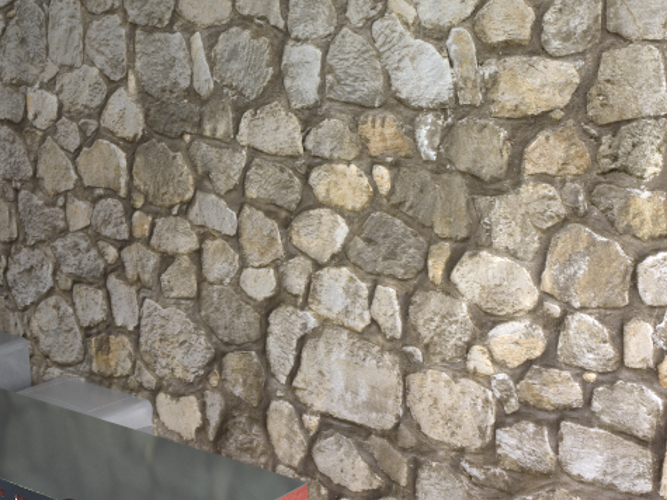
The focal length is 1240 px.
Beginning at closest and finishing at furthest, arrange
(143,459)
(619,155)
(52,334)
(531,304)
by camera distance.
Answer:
(143,459)
(619,155)
(531,304)
(52,334)

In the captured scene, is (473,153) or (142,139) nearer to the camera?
(473,153)

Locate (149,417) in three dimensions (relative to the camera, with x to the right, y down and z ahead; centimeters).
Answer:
(-50, 46, 350)

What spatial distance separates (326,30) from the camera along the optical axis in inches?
112

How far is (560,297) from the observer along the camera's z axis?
2.59m

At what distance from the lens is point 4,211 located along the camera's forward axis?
12.4 feet

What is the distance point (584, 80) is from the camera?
246cm

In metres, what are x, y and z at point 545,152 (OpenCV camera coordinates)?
(0.44, -0.20, 2.54)

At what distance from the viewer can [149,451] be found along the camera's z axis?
2.17 m

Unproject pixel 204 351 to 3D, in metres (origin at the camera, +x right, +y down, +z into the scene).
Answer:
(-0.34, 0.26, 3.33)

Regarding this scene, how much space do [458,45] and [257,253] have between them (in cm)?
81

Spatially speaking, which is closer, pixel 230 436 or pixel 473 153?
pixel 473 153

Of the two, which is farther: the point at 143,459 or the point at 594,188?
the point at 594,188

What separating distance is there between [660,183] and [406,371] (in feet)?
2.61

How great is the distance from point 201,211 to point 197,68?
369mm

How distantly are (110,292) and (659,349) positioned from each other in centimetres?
165

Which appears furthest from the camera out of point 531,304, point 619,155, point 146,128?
point 146,128

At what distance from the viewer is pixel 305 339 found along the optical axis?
3.08 meters

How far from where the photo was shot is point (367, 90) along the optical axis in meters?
2.81

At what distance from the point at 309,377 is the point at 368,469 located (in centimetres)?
26

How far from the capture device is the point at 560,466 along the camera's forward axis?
2682mm

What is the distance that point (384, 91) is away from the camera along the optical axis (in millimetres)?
2786

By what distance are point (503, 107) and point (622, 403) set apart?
65cm
